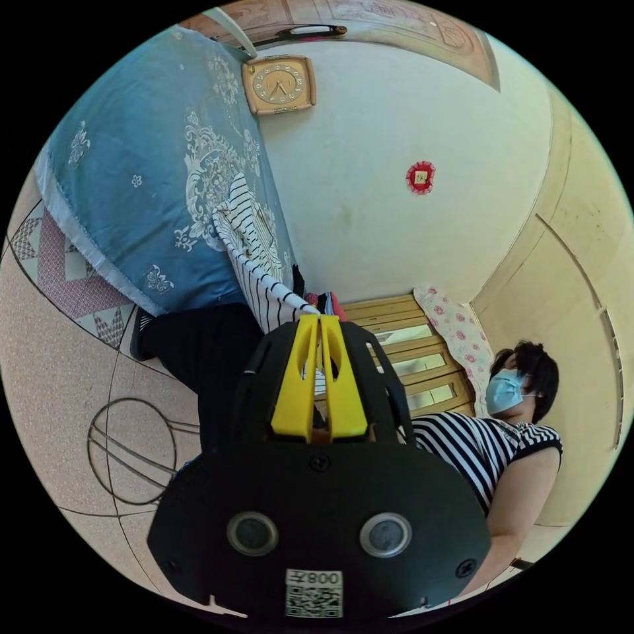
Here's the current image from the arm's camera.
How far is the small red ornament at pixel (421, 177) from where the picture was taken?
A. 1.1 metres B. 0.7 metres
A. 1.1 metres
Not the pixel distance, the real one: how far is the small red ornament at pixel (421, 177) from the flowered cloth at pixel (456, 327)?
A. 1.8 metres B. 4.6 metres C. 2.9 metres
A. 1.8 metres
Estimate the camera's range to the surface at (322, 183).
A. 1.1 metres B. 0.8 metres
A. 1.1 metres
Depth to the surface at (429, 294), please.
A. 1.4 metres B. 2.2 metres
B. 2.2 metres
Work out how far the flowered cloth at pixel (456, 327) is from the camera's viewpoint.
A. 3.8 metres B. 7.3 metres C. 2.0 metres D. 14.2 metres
C. 2.0 metres
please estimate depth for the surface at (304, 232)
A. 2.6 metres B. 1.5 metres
B. 1.5 metres
